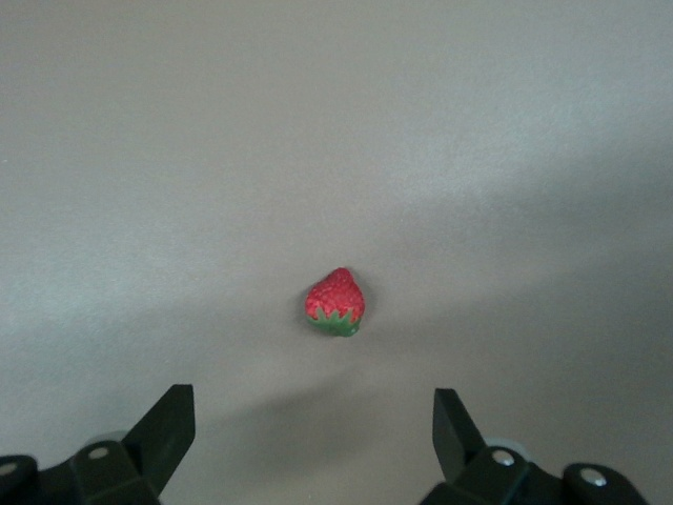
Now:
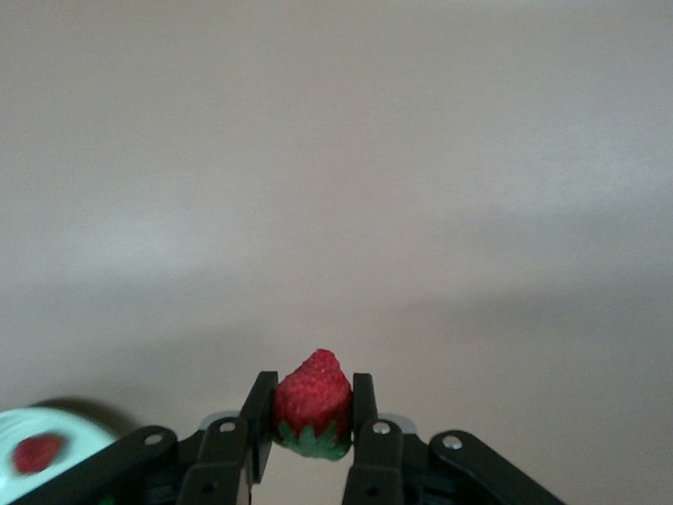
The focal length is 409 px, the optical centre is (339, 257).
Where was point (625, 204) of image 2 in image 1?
[491, 103]
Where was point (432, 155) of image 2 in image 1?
[221, 72]
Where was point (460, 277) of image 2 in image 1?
[286, 235]
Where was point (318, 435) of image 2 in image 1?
moved
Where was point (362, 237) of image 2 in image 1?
[142, 201]
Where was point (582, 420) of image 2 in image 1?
[486, 406]
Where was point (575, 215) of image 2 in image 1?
[429, 126]
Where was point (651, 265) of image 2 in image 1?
[539, 180]
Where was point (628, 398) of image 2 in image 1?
[541, 364]
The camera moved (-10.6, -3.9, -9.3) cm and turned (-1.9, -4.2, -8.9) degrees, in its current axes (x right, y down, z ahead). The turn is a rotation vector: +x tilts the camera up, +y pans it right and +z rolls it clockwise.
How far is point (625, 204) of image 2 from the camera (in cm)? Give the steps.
Same point in image 1: (491, 103)
Lens distortion: small
Without the rotation = (491, 103) rotated by (1.9, 4.2, 8.9) degrees = (553, 111)
Parallax in y = 111 - 204 = -93 px
Pixels from centre = 111 - 257 = -146 px
Depth = (focal length × move down - pixels from centre × move ahead) / parallax = (409 × (-3.9) - (-146) × (-9.3)) / (-93) = (-1595.1 - 1357.8) / (-93) = -2952.9 / (-93) = 31.8 cm
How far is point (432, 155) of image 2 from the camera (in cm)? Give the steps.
Same point in image 1: (221, 72)
Lens distortion: small
Without the rotation = (221, 72) rotated by (1.9, 4.2, 8.9) degrees = (282, 45)
Parallax in x = 282 - 432 = -150 px
Pixels from centre = 282 - 339 = -57 px
Depth = (focal length × move right - pixels from centre × move ahead) / parallax = (409 × (-10.6) - (-57) × (-9.3)) / (-150) = (-4335.4 - 530.1) / (-150) = -4865.5 / (-150) = 32.4 cm
